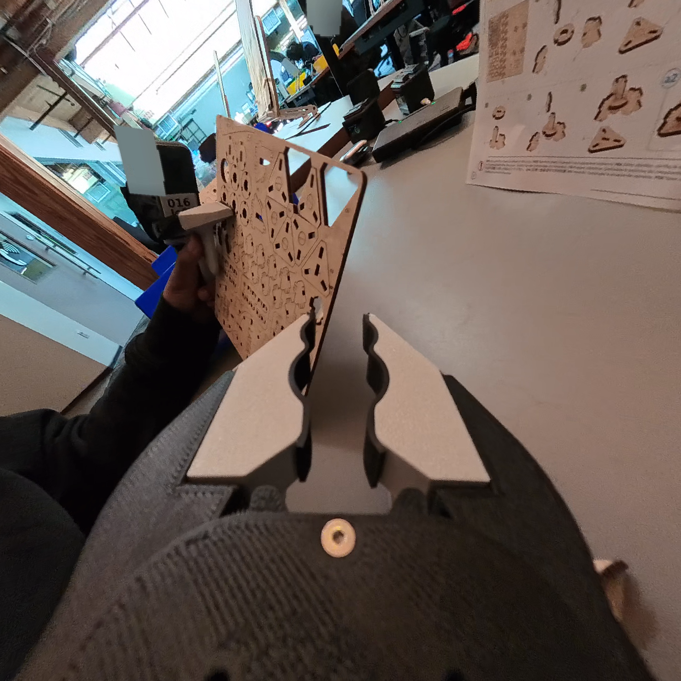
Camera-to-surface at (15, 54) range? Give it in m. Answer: 3.81 metres
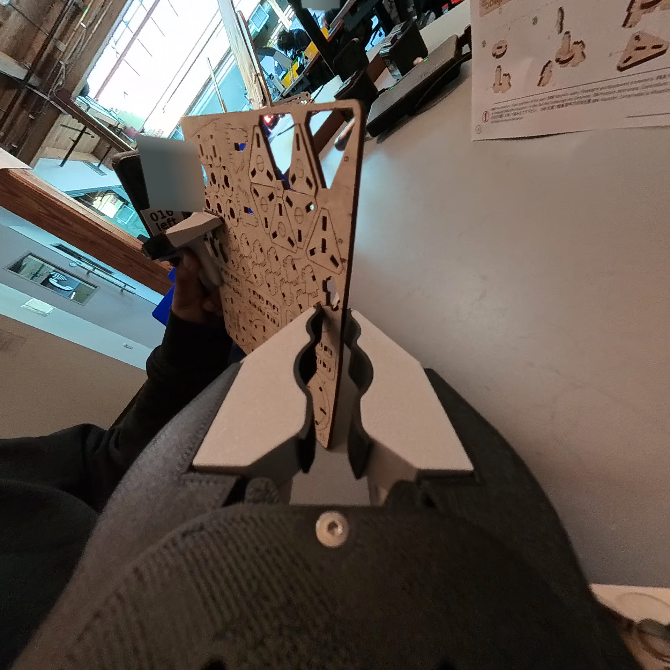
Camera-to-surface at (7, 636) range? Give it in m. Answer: 0.19 metres
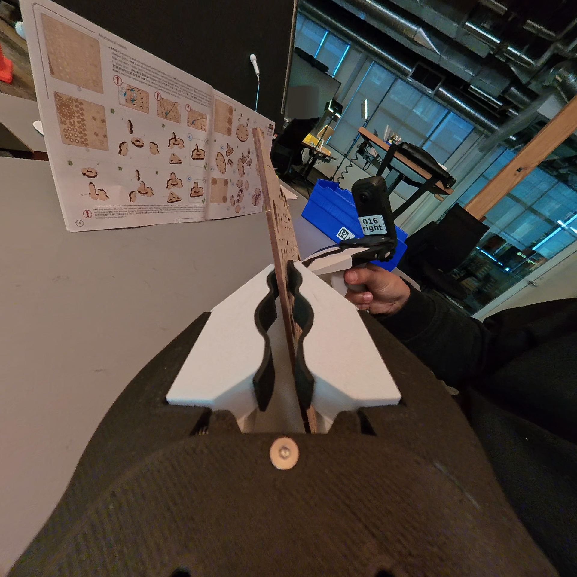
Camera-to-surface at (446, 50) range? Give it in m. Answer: 3.87 metres
